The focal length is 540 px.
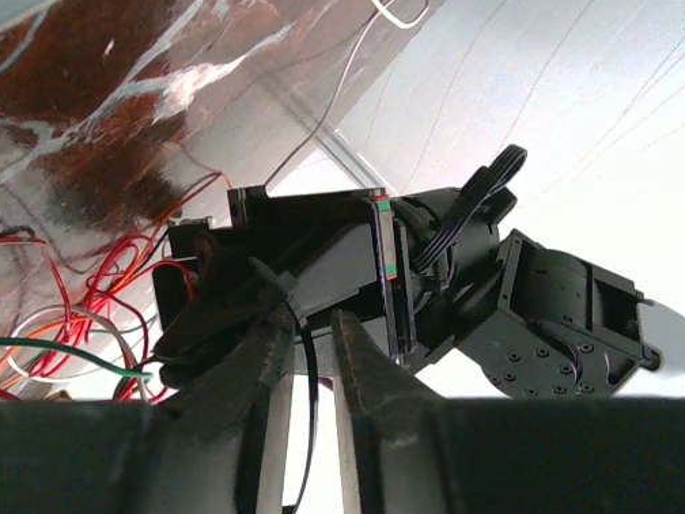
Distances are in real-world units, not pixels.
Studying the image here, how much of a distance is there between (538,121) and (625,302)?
0.383 metres

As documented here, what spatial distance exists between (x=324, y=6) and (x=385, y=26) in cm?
17.6

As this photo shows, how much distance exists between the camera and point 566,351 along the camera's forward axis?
252 millimetres

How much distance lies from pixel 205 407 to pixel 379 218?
118 millimetres

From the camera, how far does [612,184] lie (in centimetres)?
60.0

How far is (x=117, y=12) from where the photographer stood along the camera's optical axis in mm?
84

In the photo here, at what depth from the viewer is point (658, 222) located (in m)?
0.595

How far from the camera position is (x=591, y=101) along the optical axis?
1.836 ft

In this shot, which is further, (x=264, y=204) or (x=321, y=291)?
(x=264, y=204)

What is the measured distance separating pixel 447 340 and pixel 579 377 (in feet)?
0.206

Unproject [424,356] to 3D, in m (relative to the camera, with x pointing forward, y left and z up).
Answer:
(0.275, -0.042, -0.051)

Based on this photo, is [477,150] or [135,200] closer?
[135,200]

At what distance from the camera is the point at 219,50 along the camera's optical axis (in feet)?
0.438

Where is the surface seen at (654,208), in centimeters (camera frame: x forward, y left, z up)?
(58.9, -33.6, 5.2)

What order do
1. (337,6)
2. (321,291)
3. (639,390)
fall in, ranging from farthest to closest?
(639,390) > (337,6) > (321,291)

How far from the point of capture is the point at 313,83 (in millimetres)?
289

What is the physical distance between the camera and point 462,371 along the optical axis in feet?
2.724
